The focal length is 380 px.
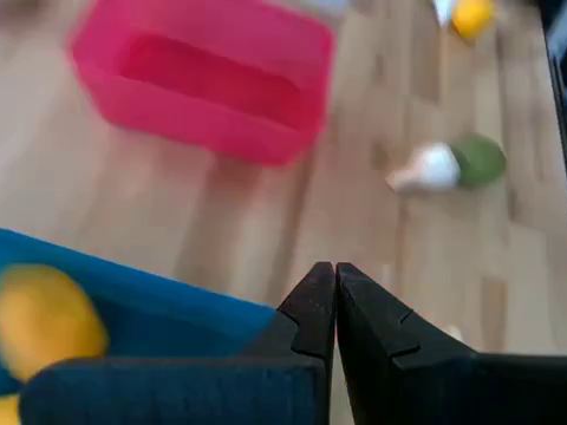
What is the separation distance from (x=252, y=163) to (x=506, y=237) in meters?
0.270

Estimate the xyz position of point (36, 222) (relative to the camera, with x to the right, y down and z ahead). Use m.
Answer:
(-0.171, 0.007, 0.271)

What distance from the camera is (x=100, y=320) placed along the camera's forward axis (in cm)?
25.3

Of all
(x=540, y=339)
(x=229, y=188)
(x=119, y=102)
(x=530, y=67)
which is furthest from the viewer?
(x=530, y=67)

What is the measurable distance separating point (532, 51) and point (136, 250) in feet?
1.964

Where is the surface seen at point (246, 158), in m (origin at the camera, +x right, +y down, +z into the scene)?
(-0.032, -0.046, 0.333)

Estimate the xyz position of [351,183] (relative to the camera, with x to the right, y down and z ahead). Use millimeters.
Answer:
(64, -27, 356)

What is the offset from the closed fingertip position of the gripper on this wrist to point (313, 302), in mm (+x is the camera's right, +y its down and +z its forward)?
(-10, -2, -32)

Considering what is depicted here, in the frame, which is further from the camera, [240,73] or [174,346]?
[240,73]

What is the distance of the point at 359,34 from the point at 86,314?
0.403 m

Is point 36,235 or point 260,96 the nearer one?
point 36,235

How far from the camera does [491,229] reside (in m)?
0.382

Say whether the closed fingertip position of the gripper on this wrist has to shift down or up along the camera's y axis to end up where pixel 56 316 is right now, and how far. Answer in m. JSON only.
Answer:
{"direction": "down", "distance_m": 0.035}

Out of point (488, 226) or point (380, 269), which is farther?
point (488, 226)

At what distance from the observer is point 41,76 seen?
0.315m

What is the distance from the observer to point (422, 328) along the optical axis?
6.5 cm

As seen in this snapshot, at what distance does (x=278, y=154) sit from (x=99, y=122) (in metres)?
0.145

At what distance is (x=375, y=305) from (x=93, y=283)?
213mm

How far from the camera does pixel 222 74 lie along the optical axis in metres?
0.366

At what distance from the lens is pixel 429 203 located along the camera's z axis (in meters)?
0.372

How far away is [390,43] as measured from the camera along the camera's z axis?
45.6 cm

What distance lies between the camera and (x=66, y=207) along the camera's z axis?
0.280 metres

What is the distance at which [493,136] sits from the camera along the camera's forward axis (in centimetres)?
44.0

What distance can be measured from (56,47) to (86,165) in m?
0.116

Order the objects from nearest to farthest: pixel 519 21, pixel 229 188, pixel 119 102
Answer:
pixel 119 102, pixel 229 188, pixel 519 21

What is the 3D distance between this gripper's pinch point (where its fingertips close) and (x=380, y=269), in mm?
232

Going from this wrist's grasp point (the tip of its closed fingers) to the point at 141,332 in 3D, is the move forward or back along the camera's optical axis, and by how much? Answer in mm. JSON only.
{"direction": "forward", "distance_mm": 148}
